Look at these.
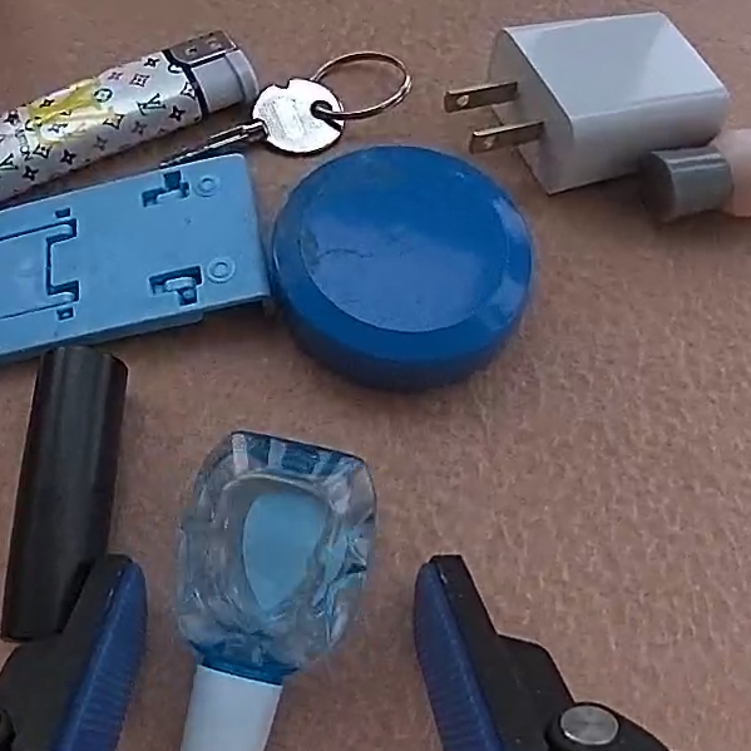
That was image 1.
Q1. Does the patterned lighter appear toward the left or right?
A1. left

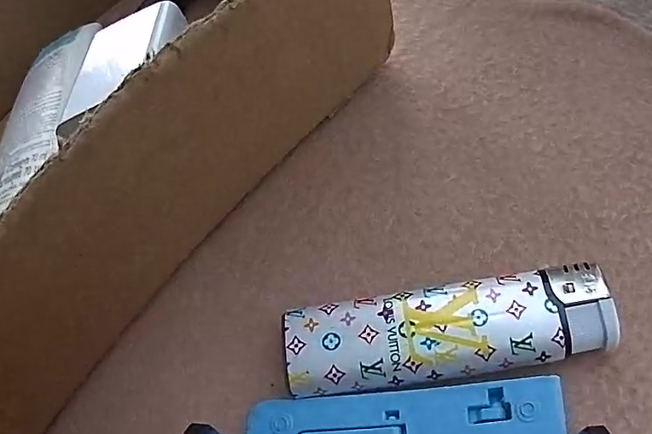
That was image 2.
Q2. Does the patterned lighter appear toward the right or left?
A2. right

